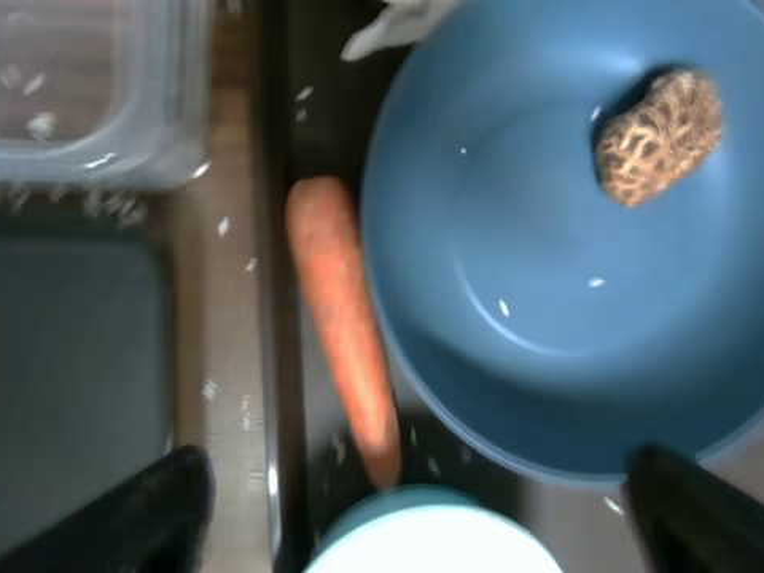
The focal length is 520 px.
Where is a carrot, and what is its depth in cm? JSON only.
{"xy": [322, 222], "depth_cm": 19.8}
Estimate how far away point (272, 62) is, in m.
0.215
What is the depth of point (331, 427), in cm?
22.6
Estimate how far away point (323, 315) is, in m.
0.206
